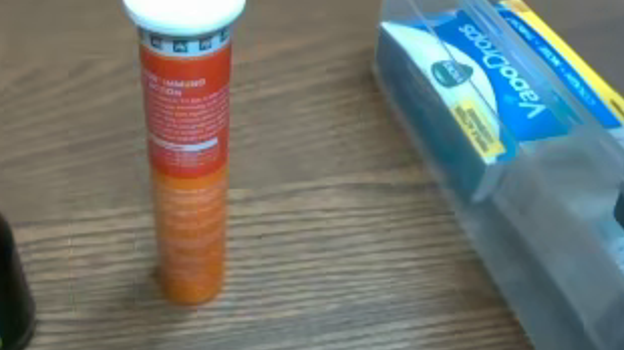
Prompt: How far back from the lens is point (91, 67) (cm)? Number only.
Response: 36.7

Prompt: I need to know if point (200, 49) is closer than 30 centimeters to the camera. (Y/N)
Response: Y

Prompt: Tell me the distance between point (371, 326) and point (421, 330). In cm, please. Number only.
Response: 2.0

